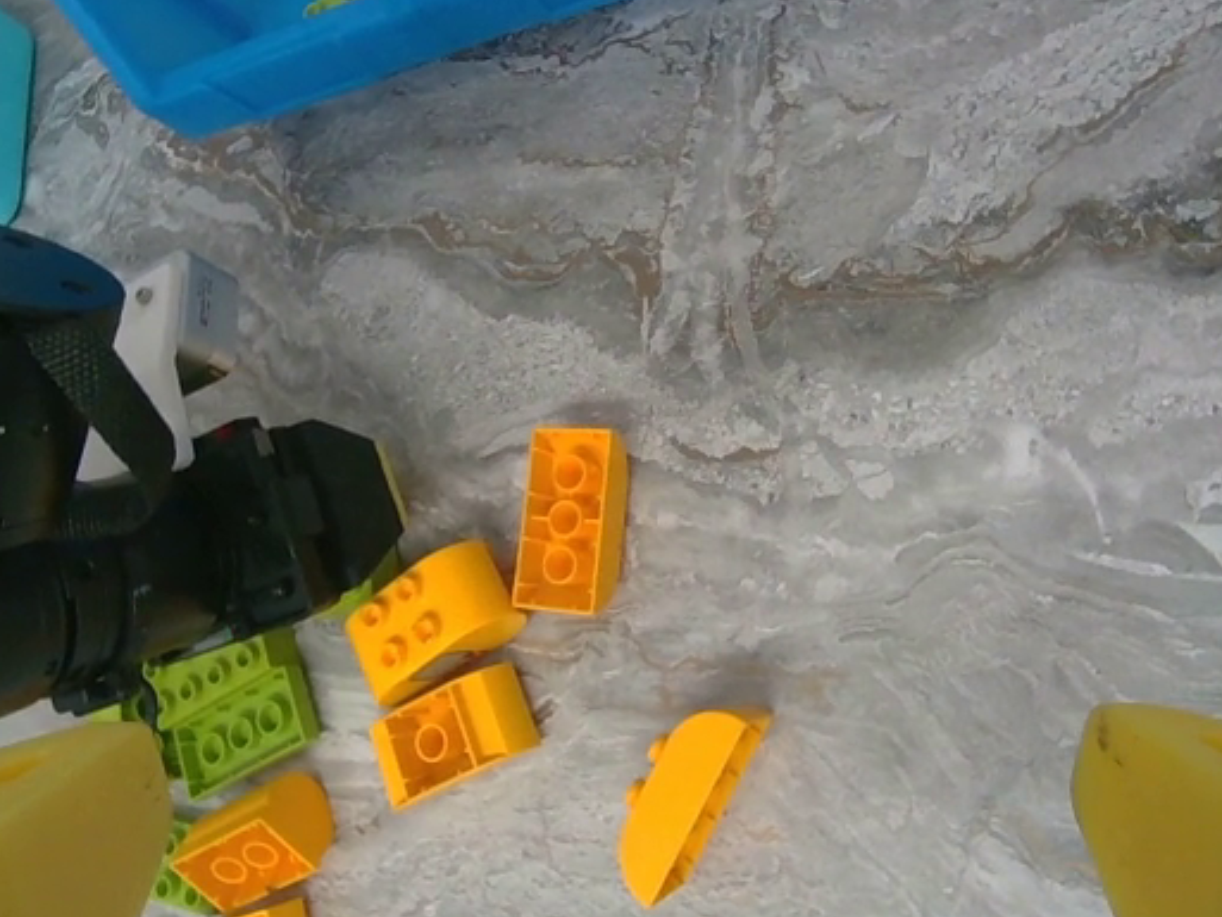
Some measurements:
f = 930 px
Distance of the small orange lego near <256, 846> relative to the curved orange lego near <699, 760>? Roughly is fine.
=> 0.18 metres
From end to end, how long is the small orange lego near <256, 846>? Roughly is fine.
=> 0.06 metres
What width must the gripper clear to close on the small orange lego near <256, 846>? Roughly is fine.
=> 0.04 metres
